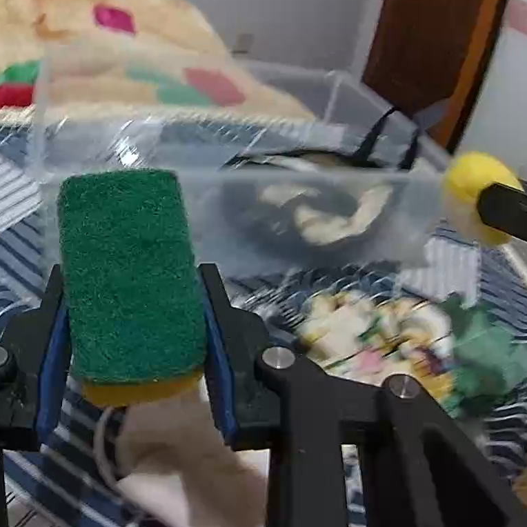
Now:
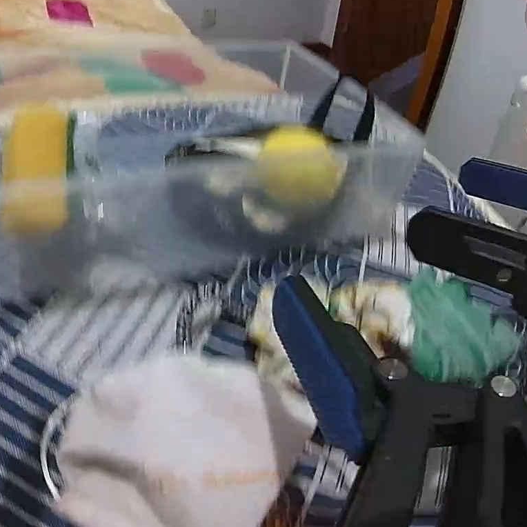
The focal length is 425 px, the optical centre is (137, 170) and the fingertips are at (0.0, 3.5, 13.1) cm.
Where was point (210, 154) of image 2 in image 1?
[266, 166]
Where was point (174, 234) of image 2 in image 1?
[228, 240]
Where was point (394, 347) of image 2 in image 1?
[434, 360]
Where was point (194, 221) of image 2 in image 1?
[247, 229]
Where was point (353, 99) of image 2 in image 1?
[401, 132]
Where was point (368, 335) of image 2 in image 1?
[410, 347]
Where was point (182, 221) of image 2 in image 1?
[235, 229]
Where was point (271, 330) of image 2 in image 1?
[325, 335]
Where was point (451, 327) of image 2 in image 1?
[479, 347]
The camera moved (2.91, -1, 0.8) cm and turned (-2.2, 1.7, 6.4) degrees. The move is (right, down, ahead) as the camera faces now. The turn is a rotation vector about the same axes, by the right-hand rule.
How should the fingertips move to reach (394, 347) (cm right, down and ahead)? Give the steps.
In image 1: (434, 360)
Lens distortion: too large to triangulate
Depth: about 13.8 cm
Right of the camera: about 10.4 cm
Down from the camera: about 7.1 cm
From the fingertips = (right, down, depth) - fingertips = (10.4, 7.1, 13.8) - (0.0, 3.5, 13.1) = (10.4, 3.6, 0.7) cm
Between the fingers? no
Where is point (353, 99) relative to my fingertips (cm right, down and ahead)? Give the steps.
In image 1: (401, 132)
Lens distortion: too large to triangulate
Depth: about 25.2 cm
Right of the camera: about 14.3 cm
Down from the camera: about -4.7 cm
From the fingertips = (right, down, depth) - fingertips = (14.3, -4.7, 25.2) - (0.0, 3.5, 13.1) = (14.3, -8.2, 12.1) cm
Between the fingers? no
